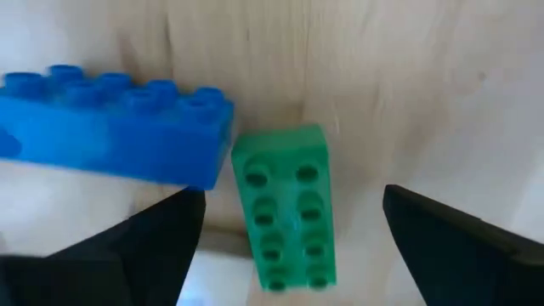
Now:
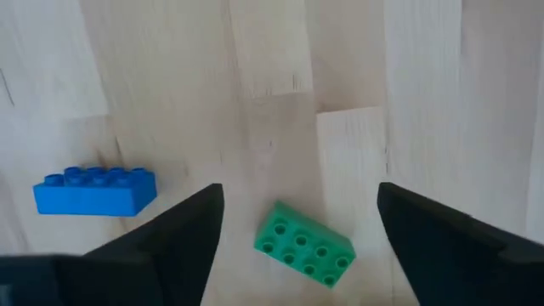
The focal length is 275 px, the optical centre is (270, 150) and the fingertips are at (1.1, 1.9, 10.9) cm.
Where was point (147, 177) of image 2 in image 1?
[226, 110]
